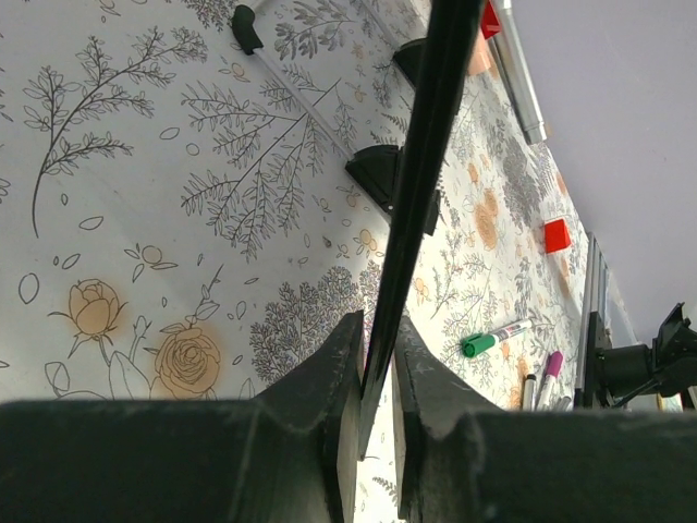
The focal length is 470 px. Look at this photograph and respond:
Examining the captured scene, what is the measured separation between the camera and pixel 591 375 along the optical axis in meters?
0.56

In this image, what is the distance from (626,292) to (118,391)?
3.016ft

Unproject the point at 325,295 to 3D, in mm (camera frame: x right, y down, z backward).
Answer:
(-12, 18, -252)

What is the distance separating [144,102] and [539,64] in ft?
2.21

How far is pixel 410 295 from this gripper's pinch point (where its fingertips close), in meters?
0.17

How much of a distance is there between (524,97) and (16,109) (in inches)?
23.66

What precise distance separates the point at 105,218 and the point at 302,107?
0.468 feet

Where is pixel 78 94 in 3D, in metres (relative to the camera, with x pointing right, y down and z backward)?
(-0.100, -0.063, -0.182)

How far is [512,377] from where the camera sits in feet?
1.32

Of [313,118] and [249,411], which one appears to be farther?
[313,118]

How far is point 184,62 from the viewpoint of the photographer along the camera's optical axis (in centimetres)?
22.4

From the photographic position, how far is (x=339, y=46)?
33.2 centimetres

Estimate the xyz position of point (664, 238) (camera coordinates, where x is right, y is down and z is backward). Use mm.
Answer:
(549, -41, -768)

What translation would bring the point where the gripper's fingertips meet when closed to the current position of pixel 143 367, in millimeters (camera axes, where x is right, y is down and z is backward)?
(-82, 18, -24)

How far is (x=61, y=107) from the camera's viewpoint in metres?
0.18

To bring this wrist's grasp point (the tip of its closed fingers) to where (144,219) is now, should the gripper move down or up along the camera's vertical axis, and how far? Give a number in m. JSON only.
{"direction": "up", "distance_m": 0.037}

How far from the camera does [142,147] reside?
0.643 feet

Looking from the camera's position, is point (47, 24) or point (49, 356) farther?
point (47, 24)

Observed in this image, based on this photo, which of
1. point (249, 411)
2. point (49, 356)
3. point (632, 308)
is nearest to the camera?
point (249, 411)

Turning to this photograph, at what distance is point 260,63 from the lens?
0.26 meters

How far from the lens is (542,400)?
1.390 ft

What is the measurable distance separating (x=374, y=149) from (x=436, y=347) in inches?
5.52

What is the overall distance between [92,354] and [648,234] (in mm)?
870

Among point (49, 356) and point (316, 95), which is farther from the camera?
point (316, 95)

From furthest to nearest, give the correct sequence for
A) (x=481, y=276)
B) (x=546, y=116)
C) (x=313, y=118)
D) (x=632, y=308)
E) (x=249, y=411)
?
1. (x=632, y=308)
2. (x=546, y=116)
3. (x=481, y=276)
4. (x=313, y=118)
5. (x=249, y=411)

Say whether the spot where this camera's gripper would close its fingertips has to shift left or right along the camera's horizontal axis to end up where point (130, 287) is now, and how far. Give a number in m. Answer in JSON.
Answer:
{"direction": "left", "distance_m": 0.088}

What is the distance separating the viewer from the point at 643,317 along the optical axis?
2.834ft
